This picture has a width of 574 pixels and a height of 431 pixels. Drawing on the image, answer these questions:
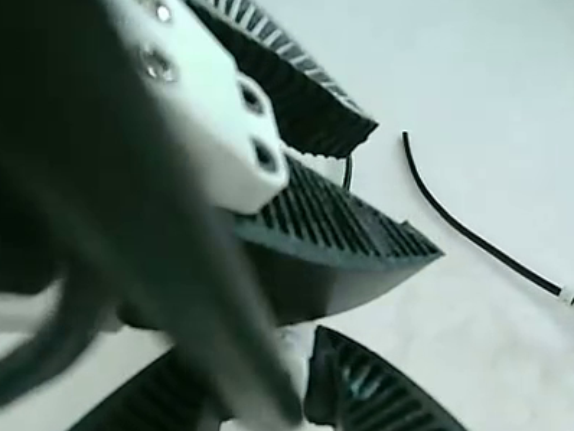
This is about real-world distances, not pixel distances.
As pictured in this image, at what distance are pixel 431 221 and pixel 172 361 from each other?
0.251 meters

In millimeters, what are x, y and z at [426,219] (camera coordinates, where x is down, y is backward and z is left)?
(2, -343, -74)

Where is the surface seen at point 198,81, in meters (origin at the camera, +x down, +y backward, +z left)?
(-0.017, -0.083, 0.011)

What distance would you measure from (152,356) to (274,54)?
0.714 ft

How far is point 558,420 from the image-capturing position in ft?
0.908

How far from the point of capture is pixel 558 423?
276 millimetres

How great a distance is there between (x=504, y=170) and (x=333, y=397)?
0.283 meters

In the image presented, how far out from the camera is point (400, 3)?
45.6 cm

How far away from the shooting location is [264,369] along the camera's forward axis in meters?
0.095

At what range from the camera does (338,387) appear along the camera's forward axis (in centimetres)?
10.9

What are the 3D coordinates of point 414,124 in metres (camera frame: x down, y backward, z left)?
(-0.054, -0.385, -0.076)

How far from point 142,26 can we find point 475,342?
10.13 inches

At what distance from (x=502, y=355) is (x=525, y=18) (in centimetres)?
26.3

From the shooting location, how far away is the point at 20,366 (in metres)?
0.094

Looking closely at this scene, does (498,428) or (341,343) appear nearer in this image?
(341,343)

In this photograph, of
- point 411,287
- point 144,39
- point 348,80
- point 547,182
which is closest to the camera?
point 144,39

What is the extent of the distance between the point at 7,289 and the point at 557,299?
0.916 ft

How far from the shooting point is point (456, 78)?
0.410 m

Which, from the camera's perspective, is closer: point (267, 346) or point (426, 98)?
point (267, 346)

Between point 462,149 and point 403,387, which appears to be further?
point 462,149

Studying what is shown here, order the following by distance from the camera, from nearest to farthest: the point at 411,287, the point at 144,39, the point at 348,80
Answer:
the point at 144,39
the point at 411,287
the point at 348,80

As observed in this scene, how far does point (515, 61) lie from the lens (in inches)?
16.61

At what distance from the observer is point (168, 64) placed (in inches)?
3.14
